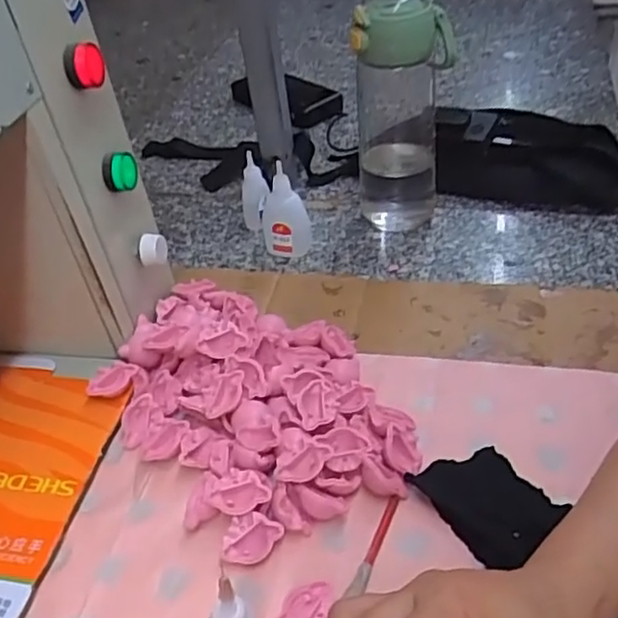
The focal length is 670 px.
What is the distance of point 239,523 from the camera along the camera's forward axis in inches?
15.83

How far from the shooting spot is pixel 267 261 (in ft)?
2.08

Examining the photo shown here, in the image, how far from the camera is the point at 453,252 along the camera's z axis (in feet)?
2.00

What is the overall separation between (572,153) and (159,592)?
0.56m

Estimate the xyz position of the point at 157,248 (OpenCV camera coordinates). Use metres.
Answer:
(-0.118, -0.047, 0.524)

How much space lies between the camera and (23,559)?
0.40 metres

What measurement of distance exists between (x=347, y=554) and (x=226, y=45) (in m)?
0.82

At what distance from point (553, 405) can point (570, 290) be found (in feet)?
0.42

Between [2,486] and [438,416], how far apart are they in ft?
0.97

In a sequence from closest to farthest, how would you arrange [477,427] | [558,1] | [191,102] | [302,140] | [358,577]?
[358,577] < [477,427] < [302,140] < [191,102] < [558,1]

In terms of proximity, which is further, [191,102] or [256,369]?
[191,102]

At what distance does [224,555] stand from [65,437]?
152mm

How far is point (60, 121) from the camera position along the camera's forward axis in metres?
0.44

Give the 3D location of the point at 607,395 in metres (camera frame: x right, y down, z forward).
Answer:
(0.207, 0.060, 0.465)

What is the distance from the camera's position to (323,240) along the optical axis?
25.62 inches

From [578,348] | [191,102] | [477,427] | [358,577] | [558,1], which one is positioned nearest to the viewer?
[358,577]

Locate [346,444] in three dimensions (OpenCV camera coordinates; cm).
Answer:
(2.4, 8.7, 43.3)

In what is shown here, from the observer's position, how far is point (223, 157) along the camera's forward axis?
0.79m

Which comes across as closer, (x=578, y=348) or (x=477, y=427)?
(x=477, y=427)

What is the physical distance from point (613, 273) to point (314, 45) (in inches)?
23.31

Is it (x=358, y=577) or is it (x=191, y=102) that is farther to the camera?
(x=191, y=102)

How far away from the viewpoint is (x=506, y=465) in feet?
1.42

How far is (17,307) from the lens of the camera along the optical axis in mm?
503
